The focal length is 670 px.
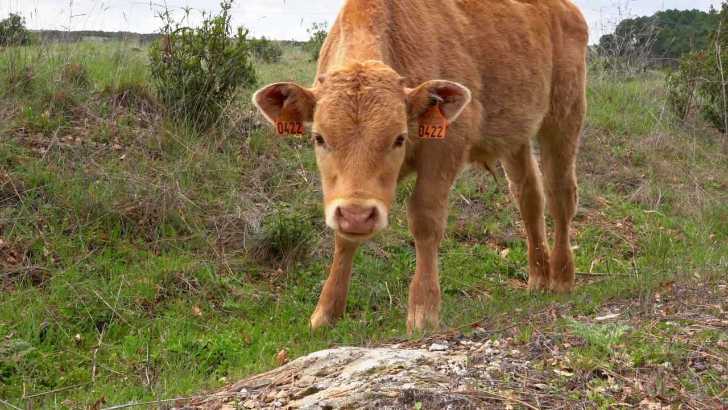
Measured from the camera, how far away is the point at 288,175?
319 inches

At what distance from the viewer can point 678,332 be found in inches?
148

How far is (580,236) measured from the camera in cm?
855

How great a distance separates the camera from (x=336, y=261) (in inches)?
226

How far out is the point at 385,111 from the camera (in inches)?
183

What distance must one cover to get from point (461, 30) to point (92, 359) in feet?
13.3

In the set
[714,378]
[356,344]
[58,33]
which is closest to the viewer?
[714,378]

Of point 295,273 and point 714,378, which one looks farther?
point 295,273

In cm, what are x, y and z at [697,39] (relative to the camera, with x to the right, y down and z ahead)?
(758, -377, 1529)

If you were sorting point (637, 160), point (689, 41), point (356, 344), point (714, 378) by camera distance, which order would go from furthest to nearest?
1. point (689, 41)
2. point (637, 160)
3. point (356, 344)
4. point (714, 378)

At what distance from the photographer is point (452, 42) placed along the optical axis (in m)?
5.84

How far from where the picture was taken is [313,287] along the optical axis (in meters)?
6.35

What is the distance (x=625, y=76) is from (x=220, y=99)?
9473mm

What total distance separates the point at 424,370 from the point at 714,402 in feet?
4.26

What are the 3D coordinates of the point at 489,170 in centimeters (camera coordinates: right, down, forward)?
(133, -36, 712)

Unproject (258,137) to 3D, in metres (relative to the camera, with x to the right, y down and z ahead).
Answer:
(-1.32, -0.85, 8.44)

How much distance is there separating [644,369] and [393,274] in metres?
3.69

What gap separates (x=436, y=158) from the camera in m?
5.39

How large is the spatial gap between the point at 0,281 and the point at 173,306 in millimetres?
1441

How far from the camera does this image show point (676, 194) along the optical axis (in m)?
9.30

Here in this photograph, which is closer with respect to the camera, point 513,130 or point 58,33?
point 513,130

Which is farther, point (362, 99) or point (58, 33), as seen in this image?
point (58, 33)

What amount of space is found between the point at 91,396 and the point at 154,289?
157 centimetres
